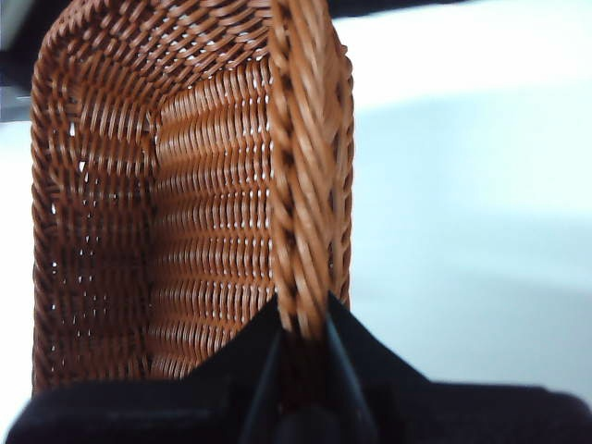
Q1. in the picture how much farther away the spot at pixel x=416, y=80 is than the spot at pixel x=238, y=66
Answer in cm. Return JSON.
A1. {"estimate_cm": 16.5}

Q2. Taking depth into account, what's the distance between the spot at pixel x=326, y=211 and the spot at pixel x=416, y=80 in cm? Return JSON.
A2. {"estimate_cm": 31.3}

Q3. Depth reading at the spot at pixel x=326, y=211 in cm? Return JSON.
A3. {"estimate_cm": 11.3}

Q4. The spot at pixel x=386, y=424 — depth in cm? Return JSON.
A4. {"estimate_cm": 6.6}

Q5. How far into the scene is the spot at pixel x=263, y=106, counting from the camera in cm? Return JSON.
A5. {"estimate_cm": 20.6}

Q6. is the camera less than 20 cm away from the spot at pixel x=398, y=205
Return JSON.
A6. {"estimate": false}

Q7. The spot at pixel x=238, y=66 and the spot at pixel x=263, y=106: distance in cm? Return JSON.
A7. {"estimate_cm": 3.1}

